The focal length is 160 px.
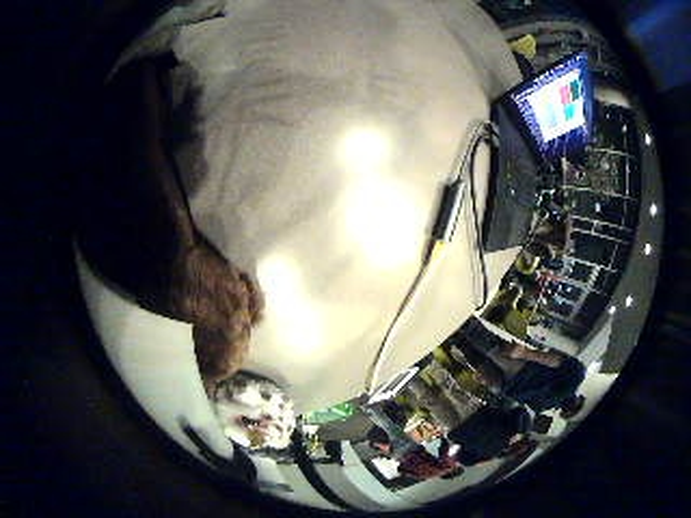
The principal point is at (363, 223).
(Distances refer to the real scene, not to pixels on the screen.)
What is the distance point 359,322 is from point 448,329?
0.194 metres

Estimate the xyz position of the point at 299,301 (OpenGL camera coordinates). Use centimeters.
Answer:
(-5.4, -6.7, -11.3)

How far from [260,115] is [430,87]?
0.547 ft

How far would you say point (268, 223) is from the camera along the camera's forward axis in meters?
0.097

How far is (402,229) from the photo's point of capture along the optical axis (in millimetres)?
145

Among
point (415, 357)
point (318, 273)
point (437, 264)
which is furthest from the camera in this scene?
point (415, 357)

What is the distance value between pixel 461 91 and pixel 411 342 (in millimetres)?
348

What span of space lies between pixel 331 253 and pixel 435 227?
0.360ft

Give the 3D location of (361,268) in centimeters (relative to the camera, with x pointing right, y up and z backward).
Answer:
(-0.4, -4.4, -13.3)

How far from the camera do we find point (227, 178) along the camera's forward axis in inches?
3.20

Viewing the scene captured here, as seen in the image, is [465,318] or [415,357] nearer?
[415,357]

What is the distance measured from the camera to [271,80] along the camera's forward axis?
0.080 metres

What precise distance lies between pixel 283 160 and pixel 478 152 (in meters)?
0.232

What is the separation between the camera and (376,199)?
0.425 ft

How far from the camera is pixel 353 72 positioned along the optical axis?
103mm

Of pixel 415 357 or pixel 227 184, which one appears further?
pixel 415 357

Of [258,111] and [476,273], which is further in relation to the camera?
[476,273]

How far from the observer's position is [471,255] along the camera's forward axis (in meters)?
0.212

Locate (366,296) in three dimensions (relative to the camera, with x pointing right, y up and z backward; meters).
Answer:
(-0.001, -0.074, -0.139)

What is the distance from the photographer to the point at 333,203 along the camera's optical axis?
4.53 inches

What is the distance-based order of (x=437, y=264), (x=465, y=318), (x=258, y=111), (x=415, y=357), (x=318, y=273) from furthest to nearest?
1. (x=465, y=318)
2. (x=415, y=357)
3. (x=437, y=264)
4. (x=318, y=273)
5. (x=258, y=111)

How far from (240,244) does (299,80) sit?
0.122 metres

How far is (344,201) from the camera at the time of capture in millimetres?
118
